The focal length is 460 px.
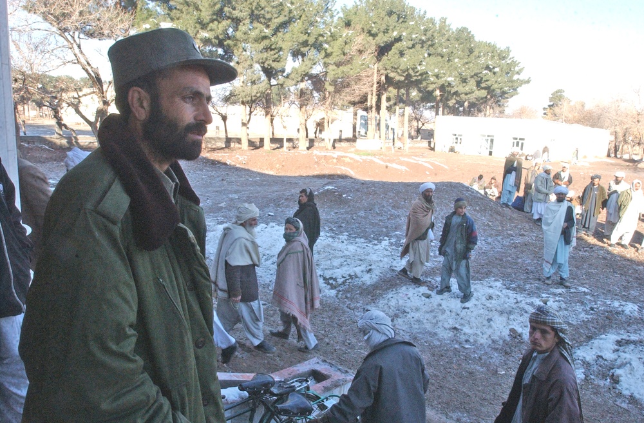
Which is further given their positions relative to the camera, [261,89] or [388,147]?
[388,147]

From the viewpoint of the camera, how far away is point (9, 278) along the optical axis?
2354mm

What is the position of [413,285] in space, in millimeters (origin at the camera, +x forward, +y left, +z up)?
(8320, -1646, -1332)

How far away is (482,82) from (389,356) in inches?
2007

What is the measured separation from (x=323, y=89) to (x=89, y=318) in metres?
33.7

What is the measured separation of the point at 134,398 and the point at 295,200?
41.2 feet

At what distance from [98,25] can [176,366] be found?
25.2m

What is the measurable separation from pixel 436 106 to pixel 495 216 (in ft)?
121

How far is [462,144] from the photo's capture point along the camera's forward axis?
45.4m

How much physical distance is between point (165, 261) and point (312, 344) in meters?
5.18

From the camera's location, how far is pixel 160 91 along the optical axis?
1.29 m

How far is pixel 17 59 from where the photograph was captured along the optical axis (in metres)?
20.5

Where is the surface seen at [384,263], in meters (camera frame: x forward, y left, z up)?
(9.25, -1.25, -1.04)

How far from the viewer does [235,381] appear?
417 centimetres

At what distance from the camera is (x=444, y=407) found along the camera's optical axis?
512cm

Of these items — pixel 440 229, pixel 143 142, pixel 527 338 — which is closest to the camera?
pixel 143 142

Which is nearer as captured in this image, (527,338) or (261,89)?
(527,338)

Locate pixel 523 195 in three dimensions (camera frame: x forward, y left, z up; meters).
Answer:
(15.00, -6.58, 0.53)

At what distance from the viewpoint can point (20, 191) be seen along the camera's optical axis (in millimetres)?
3410

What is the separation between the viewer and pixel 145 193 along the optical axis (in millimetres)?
1135

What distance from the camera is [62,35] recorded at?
2123 centimetres

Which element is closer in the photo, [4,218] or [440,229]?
[4,218]

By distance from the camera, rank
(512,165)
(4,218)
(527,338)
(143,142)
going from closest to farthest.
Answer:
(143,142) → (4,218) → (527,338) → (512,165)
